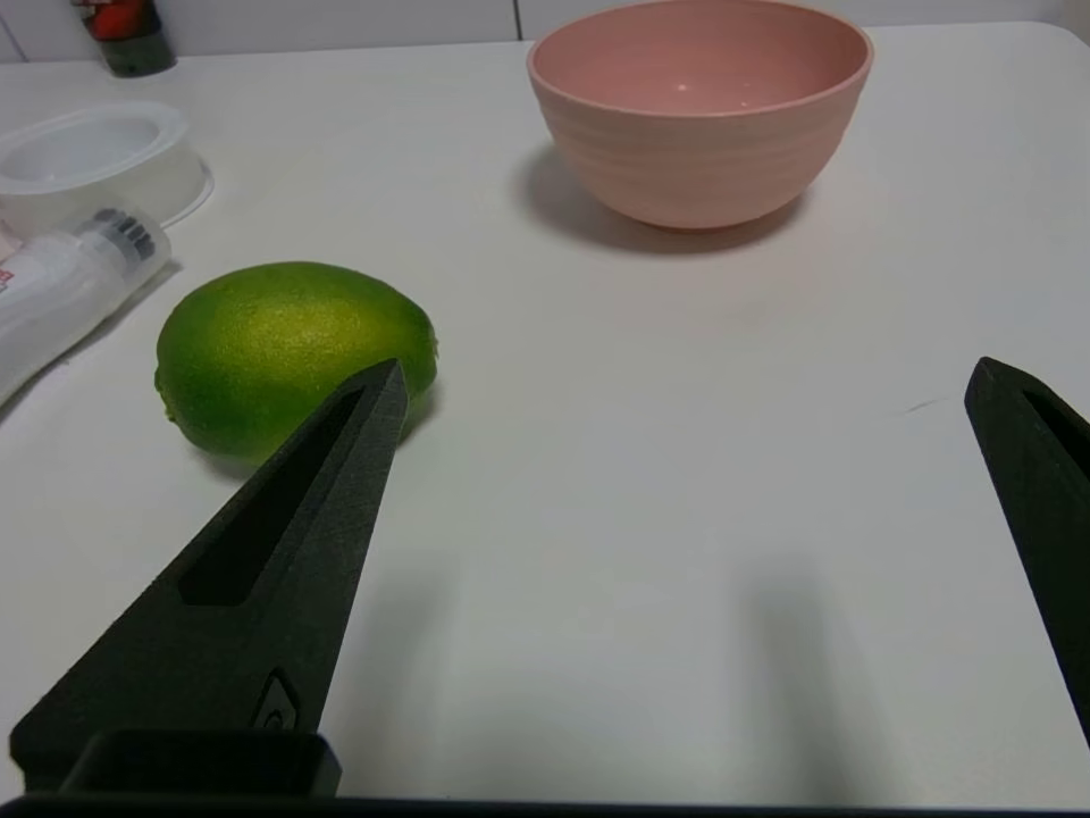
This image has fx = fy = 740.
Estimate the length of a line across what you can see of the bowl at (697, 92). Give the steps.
Real size: about 12.8 cm
Opposite edges: (543, 115), (852, 115)
Size in pixels = 852 - 543 = 309 px
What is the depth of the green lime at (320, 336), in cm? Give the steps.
Real size: about 8.1 cm
Opposite edges: (162, 399), (410, 301)
Size in pixels = sqrt((410 - 162)^2 + (399 - 301)^2) = 267 px
Depth = focal length * real size / size in pixels = 740 * 8.1 / 267 = 22.4 cm
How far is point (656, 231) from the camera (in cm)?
35.9
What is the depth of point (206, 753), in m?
0.06
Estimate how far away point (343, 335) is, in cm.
22.3
